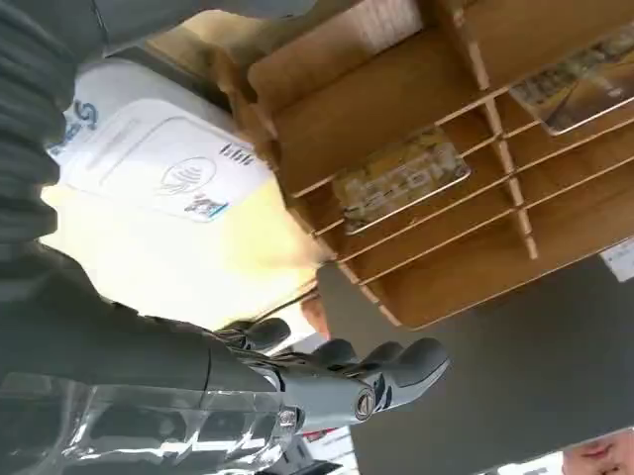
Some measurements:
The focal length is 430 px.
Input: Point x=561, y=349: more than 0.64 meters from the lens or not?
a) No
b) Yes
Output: a)
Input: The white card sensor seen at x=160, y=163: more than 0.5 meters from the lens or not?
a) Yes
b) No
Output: b)
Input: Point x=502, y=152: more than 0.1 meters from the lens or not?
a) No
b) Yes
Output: b)
